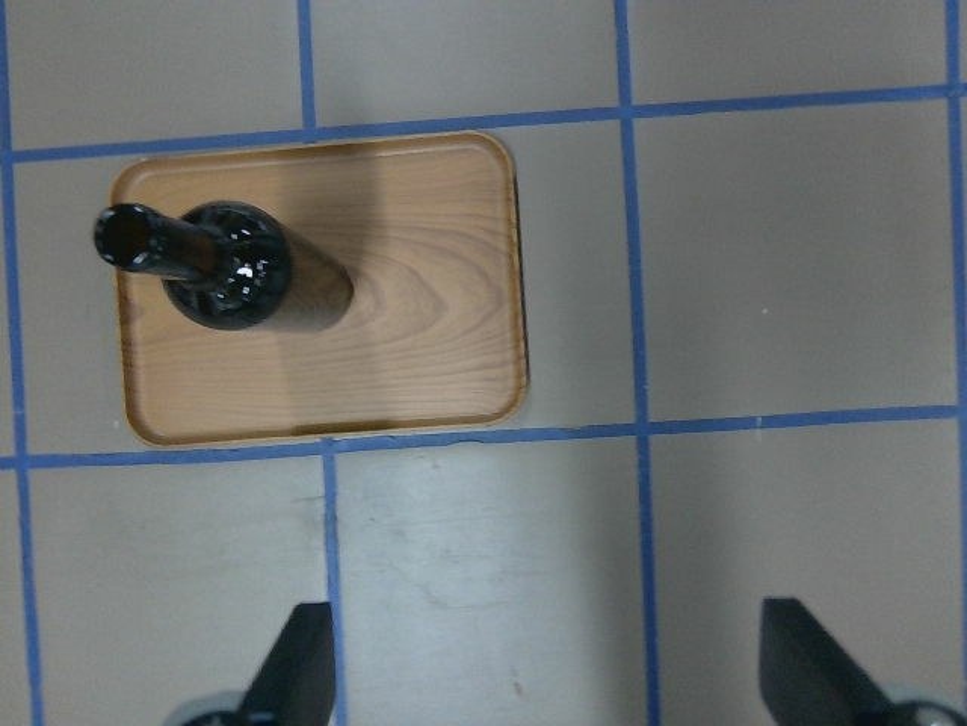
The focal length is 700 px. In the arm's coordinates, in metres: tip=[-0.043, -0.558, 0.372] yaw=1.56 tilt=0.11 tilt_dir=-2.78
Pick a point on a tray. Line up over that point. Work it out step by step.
Tray: at (414, 212)
Where the gripper would land: (523, 437)
Offset right in the picture ≈ -0.082 m
Offset up in the picture ≈ 0.172 m
Picture right, in the arm's axes = (cos(yaw), sin(yaw)) = (cos(1.56), sin(1.56)) = (0.011, 1.000)
Picture up, in the arm's axes = (-sin(yaw), cos(yaw)) = (-1.000, 0.011)
Move = offset right · picture right + offset up · picture up = -0.082 · (0.011, 1.000) + 0.172 · (-1.000, 0.011) = (-0.173, -0.080) m
Target = tip + move = (-0.043, -0.558) + (-0.173, -0.080) = (-0.216, -0.638) m
Length of the move = √((-0.173)² + (-0.080)²) = 0.191 m
Lined up before the move (within 0.02 m)? 0.191 ≥ 0.02, so no
